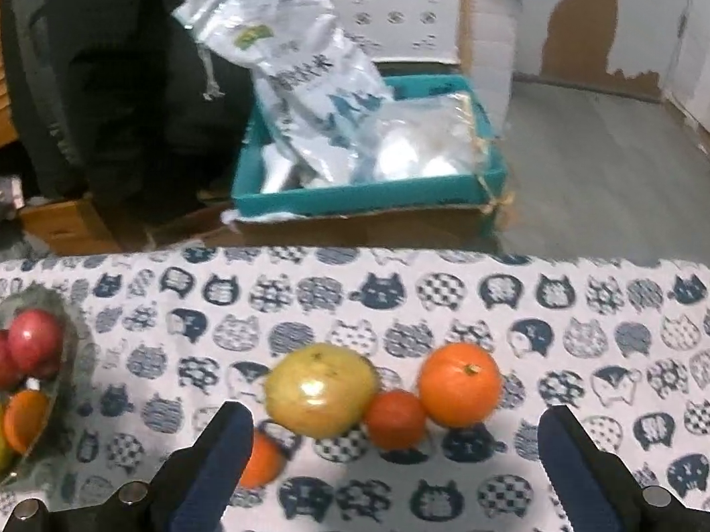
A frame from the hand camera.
Query: Would pulling the grey-green plate near <71, 329> to the right bring it closer to the centre of the photo?
Result: yes
Query: If you cut the photo in half but wanted to keep the part of the grey-green plate near <71, 329>, which half would you throw away, left or right?
Result: right
